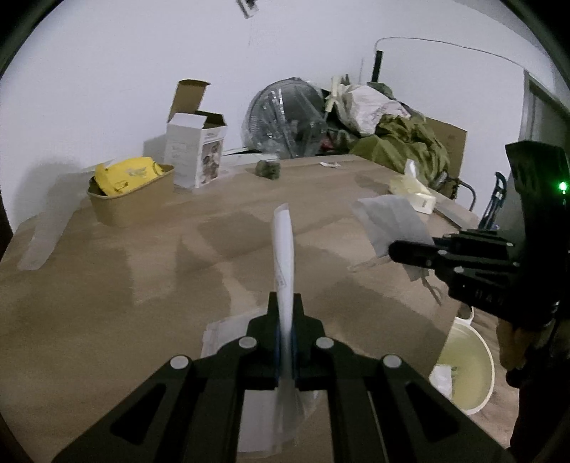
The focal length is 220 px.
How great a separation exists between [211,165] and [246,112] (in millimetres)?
515

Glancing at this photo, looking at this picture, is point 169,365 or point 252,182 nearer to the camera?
point 169,365

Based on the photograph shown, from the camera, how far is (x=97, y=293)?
0.173 metres

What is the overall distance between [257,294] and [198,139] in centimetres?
29.8

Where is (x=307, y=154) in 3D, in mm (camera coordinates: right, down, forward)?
(115, -373, 866)

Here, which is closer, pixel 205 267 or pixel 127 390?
pixel 127 390

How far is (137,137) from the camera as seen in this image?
1.589 ft

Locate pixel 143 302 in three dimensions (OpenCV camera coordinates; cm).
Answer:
(-13.7, 6.0, 18.2)

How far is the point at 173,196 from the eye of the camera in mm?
375

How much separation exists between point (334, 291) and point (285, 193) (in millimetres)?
262

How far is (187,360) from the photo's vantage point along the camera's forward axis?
6.5 centimetres

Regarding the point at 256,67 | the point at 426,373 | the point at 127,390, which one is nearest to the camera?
the point at 127,390

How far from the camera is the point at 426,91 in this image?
4.315ft

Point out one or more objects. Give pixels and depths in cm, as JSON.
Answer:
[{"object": "brown paper tub", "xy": [132, 203], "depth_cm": 26.8}, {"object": "open white carton", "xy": [196, 157], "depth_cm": 36.4}, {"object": "mask", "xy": [388, 217], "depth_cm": 17.3}, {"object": "plastic-wrapped fan", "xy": [285, 121], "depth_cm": 79.0}, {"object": "tiny wrapper", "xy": [330, 164], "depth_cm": 67.2}, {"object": "thin white plastic wrapper", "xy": [284, 249], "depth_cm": 12.1}]

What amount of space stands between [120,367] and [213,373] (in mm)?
141

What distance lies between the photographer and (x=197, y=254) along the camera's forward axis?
255 mm

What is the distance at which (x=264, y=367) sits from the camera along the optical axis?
0.070m

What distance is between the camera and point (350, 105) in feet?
2.877
